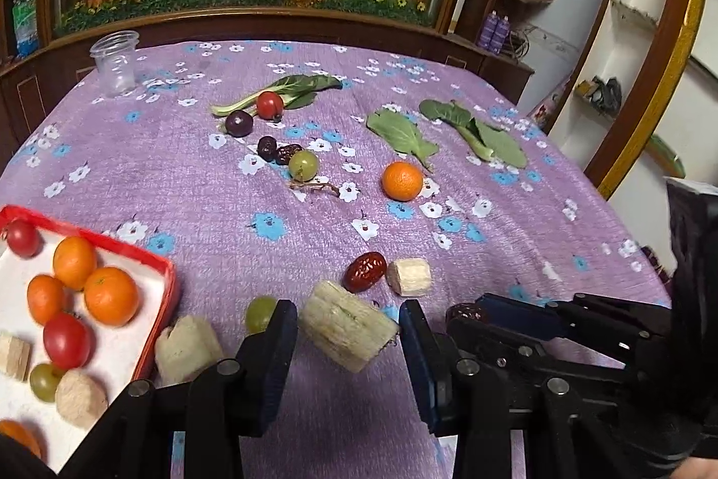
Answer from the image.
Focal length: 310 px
Moving the red date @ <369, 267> over to the red-rimmed white tray @ <122, 365> requires a horizontal shift in the frame to the left.
The way the red date must go, vertically in the frame, to land at the red-rimmed white tray @ <122, 365> is down.
toward the red-rimmed white tray @ <122, 365>, the camera-relative depth direction for the green grape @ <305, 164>: closer
To place the red-rimmed white tray @ <122, 365> at the green grape, the robot would have to move it horizontally to the right in the image.
Looking at the image, the green grape is positioned relative to the red date in this vertical direction: up.
Distance to the camera of the red date, compared with the red-rimmed white tray @ <122, 365>: farther.
